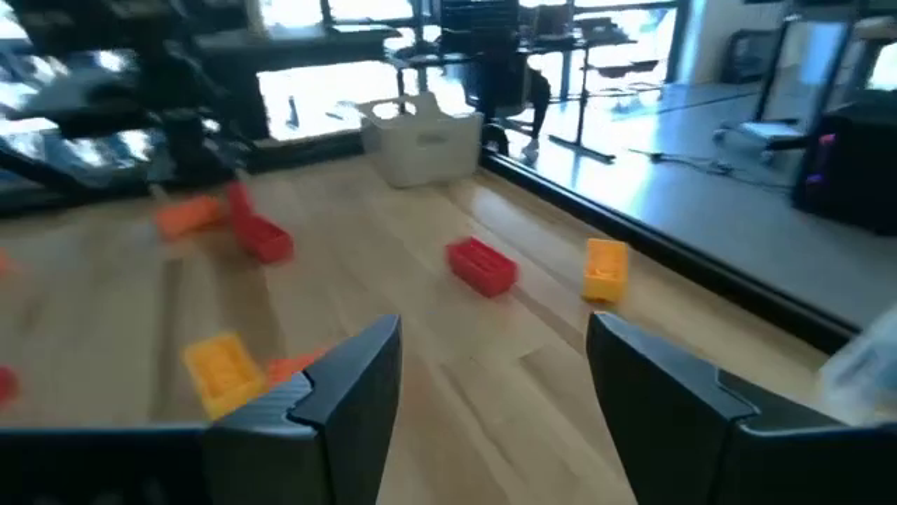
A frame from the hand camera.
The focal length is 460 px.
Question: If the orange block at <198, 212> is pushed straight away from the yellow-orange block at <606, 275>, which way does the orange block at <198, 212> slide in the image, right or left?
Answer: left

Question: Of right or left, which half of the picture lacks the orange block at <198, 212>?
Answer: right

